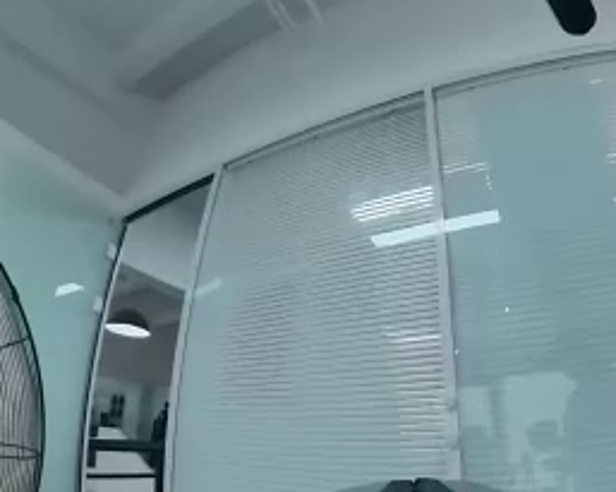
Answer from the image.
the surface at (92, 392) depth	200 centimetres
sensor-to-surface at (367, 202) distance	131 centimetres
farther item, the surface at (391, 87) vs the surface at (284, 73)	the surface at (284, 73)
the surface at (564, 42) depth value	115 centimetres
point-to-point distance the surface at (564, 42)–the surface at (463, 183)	81 centimetres
